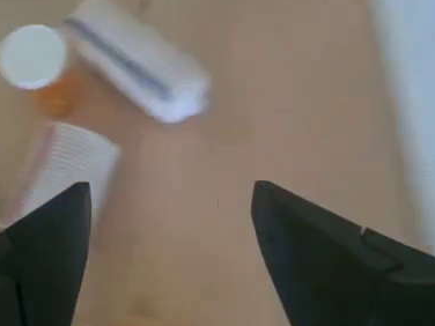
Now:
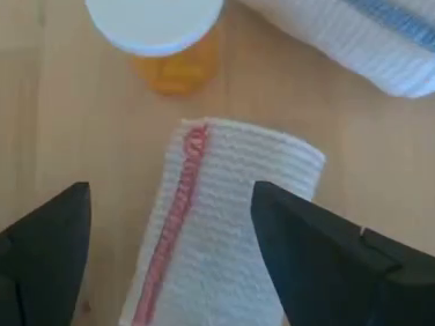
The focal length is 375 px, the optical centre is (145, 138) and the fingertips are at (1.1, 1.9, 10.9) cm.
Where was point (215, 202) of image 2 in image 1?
[55, 163]
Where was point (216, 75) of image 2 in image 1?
[78, 106]
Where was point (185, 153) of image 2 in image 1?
[43, 139]
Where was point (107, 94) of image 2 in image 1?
[14, 110]
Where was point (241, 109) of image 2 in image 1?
[87, 123]
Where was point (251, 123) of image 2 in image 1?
[82, 127]
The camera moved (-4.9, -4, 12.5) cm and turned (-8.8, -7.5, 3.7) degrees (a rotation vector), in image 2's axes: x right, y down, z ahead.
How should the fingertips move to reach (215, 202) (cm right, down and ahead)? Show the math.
Same point in image 1: (55, 163)
Lens distortion: small
With the camera's turn undone = (55, 163) rotated by (8.8, 7.5, -3.7) degrees = (106, 109)
Shift in x = 106 - 215 = -109 px
Pixels from centre = 106 - 145 = -39 px
Depth = (focal length × move right - pixels from centre × move ahead) / shift = (375 × (-4.9) - (-39) × 12.5) / (-109) = (-1837.5 - (-487.5)) / (-109) = -1350 / (-109) = 12.4 cm
Right of the camera = (x - centre x) × depth / focal length = (215 - 145) × 12.4 / 375 = 2.3 cm
Down from the camera = (y - centre y) × depth / focal length = (202 - 138) × 12.4 / 375 = 2.1 cm
From the fingertips = (right, down, depth) - fingertips = (2.3, 2.1, 12.4) - (1.1, 1.9, 10.9) = (1.2, 0.2, 1.5) cm
Between the fingers? maybe
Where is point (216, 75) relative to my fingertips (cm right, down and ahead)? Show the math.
Same point in image 1: (78, 106)
Lens distortion: small
With the camera's turn undone = (78, 106) rotated by (8.8, 7.5, -3.7) degrees = (123, 51)
Shift in x = 123 - 216 = -93 px
Pixels from centre = 123 - 145 = -22 px
Depth = (focal length × move right - pixels from centre × move ahead) / shift = (375 × (-4.9) - (-22) × 12.5) / (-93) = (-1837.5 - (-275)) / (-93) = -1562.5 / (-93) = 16.8 cm
Right of the camera = (x - centre x) × depth / focal length = (216 - 145) × 16.8 / 375 = 3.2 cm
Down from the camera = (y - centre y) × depth / focal length = (75 - 138) × 16.8 / 375 = -2.8 cm
From the fingertips = (right, down, depth) - fingertips = (3.2, -2.8, 16.8) - (1.1, 1.9, 10.9) = (2.1, -4.7, 5.9) cm
Between the fingers? no
